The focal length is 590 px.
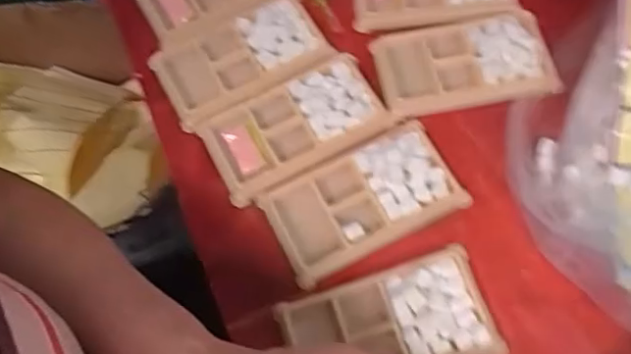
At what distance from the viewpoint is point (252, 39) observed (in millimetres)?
506

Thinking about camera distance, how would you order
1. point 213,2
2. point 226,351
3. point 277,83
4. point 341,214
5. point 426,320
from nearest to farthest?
1. point 226,351
2. point 426,320
3. point 341,214
4. point 277,83
5. point 213,2

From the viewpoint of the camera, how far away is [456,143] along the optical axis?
1.472ft

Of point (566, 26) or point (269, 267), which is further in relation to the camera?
point (566, 26)

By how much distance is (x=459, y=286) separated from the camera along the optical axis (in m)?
0.390

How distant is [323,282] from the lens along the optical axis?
41.2 cm

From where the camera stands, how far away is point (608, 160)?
40.3 cm

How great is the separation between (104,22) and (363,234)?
89.7cm

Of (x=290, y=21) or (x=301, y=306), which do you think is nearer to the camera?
(x=301, y=306)

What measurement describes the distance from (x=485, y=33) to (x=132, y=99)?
865mm

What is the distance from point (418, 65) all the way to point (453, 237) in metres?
0.149

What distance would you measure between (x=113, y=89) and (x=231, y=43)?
77.1cm

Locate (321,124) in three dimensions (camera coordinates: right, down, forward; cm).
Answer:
(0.5, -4.1, 46.3)

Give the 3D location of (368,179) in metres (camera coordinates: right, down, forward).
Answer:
(0.040, 0.002, 0.436)

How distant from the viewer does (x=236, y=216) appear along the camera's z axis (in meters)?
0.451

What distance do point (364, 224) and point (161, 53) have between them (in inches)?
9.18

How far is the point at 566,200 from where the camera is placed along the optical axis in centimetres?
38.3

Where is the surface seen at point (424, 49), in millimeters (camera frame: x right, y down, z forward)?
(89, -104, 480)

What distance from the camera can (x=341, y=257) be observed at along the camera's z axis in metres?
0.414

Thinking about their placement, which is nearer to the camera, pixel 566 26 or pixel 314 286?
pixel 314 286

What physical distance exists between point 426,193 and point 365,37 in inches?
6.12

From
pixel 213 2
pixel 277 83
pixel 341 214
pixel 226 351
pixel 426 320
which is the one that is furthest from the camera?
pixel 213 2

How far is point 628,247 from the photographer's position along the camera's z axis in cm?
35.6
